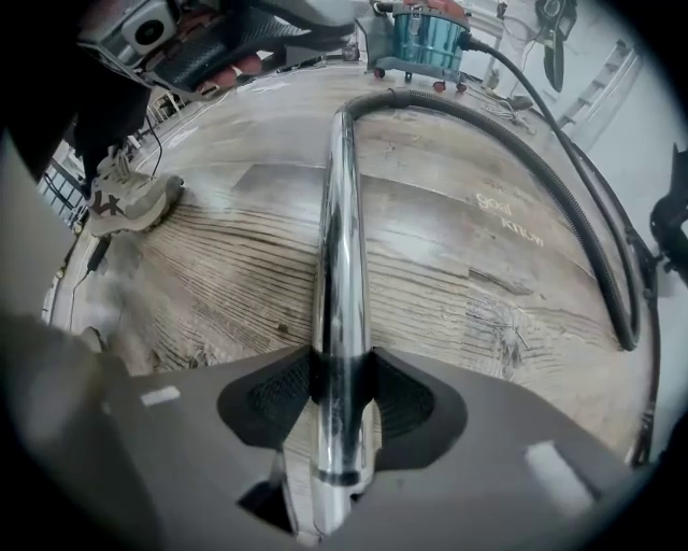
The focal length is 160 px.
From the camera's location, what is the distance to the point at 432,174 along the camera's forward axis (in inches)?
6.92

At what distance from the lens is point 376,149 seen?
201 mm

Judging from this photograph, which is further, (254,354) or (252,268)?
(252,268)

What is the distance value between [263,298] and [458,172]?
28.2 centimetres

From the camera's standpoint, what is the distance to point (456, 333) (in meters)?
0.110

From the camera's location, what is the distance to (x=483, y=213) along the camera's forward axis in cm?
15.1

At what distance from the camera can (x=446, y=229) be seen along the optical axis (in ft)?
0.475

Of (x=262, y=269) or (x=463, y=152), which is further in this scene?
(x=463, y=152)

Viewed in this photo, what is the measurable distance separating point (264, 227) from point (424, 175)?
0.649ft

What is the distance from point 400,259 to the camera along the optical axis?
0.136 metres

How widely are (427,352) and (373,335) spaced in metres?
0.044

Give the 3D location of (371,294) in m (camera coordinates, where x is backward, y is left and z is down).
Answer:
(-0.127, -0.022, 0.020)

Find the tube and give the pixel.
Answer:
(338, 237)

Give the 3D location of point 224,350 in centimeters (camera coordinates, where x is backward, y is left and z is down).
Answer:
(-11.4, 10.4, 7.0)

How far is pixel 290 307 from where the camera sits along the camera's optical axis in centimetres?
12.6

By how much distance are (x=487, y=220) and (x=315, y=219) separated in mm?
195

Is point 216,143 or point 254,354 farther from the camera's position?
point 216,143

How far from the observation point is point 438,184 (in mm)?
169
